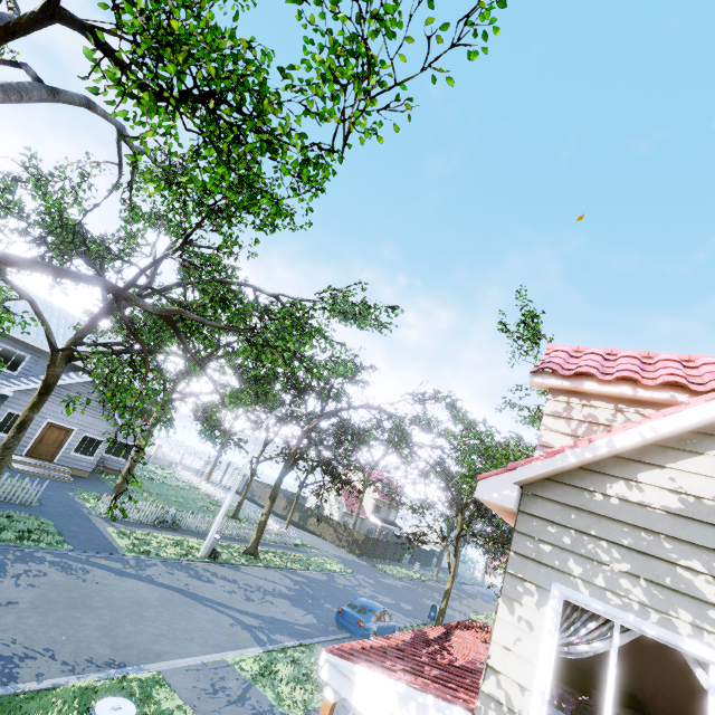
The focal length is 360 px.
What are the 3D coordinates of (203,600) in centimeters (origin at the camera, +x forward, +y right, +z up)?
(1387, -596, -943)

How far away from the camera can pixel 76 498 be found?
18547mm

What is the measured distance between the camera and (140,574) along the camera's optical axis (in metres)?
13.8

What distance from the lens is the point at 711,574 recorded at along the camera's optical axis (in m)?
3.61

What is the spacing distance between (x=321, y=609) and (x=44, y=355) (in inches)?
903

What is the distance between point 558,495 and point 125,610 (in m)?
13.2

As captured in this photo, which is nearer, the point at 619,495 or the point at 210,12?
the point at 619,495

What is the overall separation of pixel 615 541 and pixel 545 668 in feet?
5.16

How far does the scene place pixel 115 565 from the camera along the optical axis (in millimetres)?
13688

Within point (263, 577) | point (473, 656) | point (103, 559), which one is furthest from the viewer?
point (263, 577)

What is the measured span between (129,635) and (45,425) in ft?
54.9

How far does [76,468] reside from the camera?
2255cm

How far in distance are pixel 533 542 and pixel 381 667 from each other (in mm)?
2648

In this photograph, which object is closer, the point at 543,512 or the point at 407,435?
the point at 543,512

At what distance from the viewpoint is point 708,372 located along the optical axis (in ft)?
16.5

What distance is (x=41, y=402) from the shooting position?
13422 millimetres

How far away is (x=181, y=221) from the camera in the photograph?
1512 centimetres

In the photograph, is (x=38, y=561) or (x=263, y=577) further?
(x=263, y=577)

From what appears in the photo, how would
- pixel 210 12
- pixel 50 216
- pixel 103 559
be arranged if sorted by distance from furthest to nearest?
pixel 103 559 > pixel 50 216 > pixel 210 12

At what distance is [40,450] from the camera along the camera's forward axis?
21078 millimetres

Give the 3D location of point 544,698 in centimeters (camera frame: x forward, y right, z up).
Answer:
(378, 198, -361)

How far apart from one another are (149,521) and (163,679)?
12.8 metres

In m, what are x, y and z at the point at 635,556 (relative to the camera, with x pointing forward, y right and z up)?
(3.95, 3.07, -2.20)
